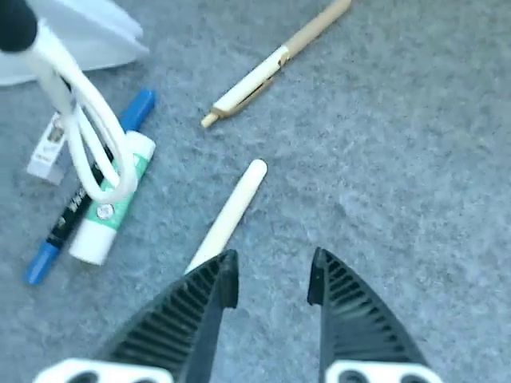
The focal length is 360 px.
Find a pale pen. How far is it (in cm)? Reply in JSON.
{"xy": [228, 213], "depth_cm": 21.6}
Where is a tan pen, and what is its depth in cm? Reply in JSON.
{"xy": [275, 60], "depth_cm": 24.4}
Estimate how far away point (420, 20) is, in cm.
25.2
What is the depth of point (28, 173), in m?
0.242
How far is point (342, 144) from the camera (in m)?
0.228
